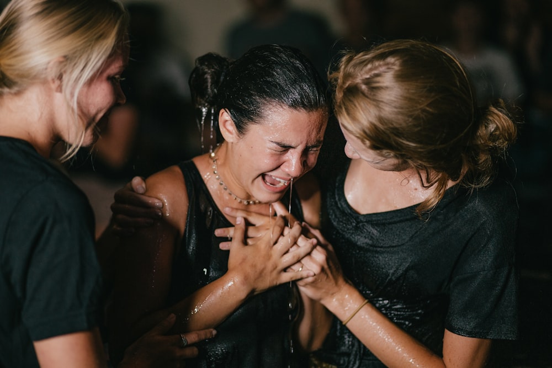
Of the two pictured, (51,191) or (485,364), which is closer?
(51,191)

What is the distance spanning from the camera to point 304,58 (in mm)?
1637

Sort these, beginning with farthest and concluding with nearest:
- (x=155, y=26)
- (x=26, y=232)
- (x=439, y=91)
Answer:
1. (x=155, y=26)
2. (x=439, y=91)
3. (x=26, y=232)

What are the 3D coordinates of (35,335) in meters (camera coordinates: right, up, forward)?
(-0.45, -0.28, 1.10)

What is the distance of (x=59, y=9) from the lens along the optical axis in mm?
1186

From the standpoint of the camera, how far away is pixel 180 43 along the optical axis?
16.3 feet

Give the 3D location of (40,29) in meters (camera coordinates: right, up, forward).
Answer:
(-0.47, 0.31, 1.17)

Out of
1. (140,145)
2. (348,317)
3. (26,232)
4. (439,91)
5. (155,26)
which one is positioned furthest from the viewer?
(155,26)

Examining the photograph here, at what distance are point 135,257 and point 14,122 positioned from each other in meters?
0.53

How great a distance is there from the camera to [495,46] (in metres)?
3.89

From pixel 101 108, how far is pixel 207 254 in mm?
574

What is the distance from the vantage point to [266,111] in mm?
1587

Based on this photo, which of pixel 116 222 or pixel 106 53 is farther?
pixel 116 222

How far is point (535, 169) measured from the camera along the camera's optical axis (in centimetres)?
365

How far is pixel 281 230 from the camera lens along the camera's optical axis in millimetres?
1707

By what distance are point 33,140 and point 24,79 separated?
13 cm

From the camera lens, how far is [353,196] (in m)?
1.84

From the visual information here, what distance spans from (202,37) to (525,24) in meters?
2.55

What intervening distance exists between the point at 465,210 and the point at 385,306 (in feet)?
1.30

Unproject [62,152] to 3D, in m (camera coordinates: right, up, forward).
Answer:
(-0.71, 0.10, 1.94)

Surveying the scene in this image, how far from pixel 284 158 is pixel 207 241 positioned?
1.11 feet

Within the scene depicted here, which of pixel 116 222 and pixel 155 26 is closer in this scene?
pixel 116 222

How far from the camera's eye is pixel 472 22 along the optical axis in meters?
3.89
